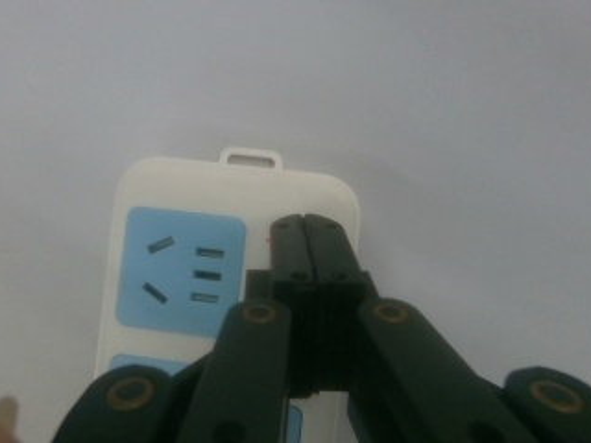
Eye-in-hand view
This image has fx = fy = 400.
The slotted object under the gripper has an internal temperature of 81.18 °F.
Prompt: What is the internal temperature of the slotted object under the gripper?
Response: Its internal temperature is 81.18 °F.

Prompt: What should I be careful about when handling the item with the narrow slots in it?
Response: Keep it dry and poke nothing into the slots.

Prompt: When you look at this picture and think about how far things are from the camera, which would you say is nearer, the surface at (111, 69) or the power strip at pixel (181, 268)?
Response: It's the power strip at pixel (181, 268).

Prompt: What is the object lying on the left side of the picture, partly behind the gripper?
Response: It is a power strip with outlet slots.

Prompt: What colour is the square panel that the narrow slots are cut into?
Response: The panel is light blue.

